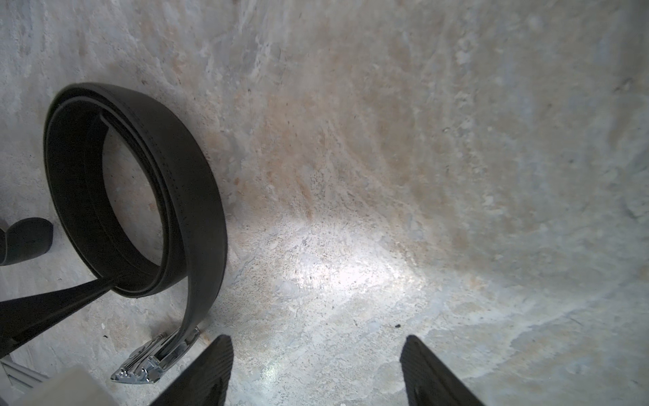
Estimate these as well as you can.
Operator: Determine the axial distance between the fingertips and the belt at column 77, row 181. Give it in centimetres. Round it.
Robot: 13
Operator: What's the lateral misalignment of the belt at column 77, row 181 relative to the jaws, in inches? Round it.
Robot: 8 left
